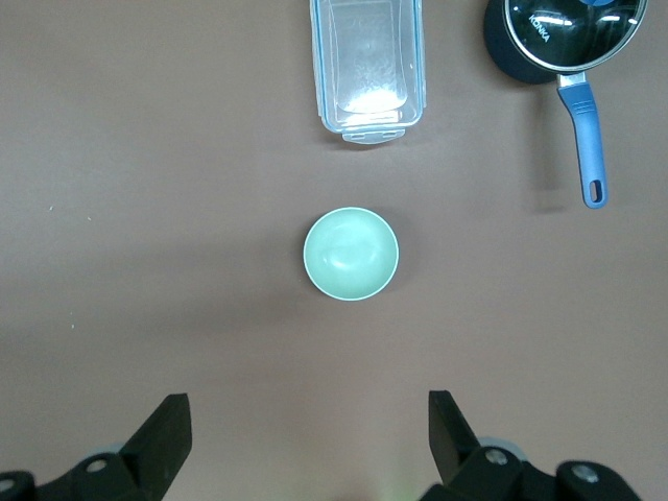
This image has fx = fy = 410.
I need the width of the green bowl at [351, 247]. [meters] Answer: About 0.138 meters.
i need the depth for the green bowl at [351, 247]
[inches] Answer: 23.9 inches, roughly.
